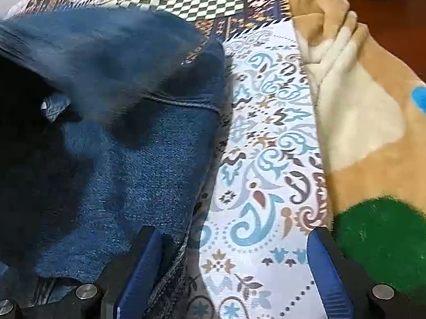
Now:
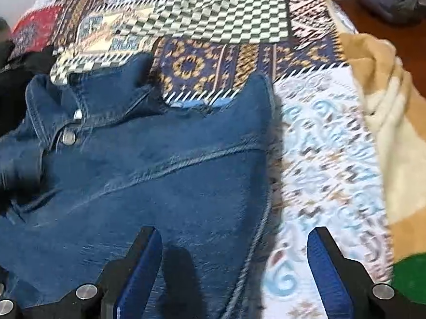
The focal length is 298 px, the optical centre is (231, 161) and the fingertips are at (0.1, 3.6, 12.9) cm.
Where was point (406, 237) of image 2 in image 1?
[356, 182]
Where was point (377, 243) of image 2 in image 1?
[307, 183]
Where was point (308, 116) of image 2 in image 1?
[243, 70]
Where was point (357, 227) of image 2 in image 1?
[282, 167]
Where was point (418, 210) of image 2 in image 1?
[371, 153]
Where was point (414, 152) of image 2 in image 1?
[367, 97]
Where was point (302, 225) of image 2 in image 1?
[223, 173]
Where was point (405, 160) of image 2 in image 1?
[356, 104]
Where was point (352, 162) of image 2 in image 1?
[282, 105]
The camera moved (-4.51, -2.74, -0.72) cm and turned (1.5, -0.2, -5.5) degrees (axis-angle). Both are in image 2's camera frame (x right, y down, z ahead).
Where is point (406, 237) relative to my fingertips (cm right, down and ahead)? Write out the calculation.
Same point in image 1: (356, 182)
Lens distortion: too large to triangulate
Estimated depth ≈ 16.7 cm
Right of the camera ≈ 11.5 cm
Down from the camera ≈ 5.1 cm
From the fingertips = (right, down, depth) - fingertips = (11.5, 5.1, 16.7) - (0.1, 3.6, 12.9) = (11.4, 1.5, 3.8) cm
Would the fingertips close on that exact spot? no
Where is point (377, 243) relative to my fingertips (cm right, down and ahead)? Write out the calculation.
Same point in image 1: (307, 183)
Lens distortion: too large to triangulate
Estimated depth ≈ 14.5 cm
Right of the camera ≈ 8.0 cm
Down from the camera ≈ 4.5 cm
From the fingertips = (right, down, depth) - fingertips = (8.0, 4.5, 14.5) - (0.1, 3.6, 12.9) = (7.9, 0.9, 1.6) cm
Would the fingertips close on that exact spot? no
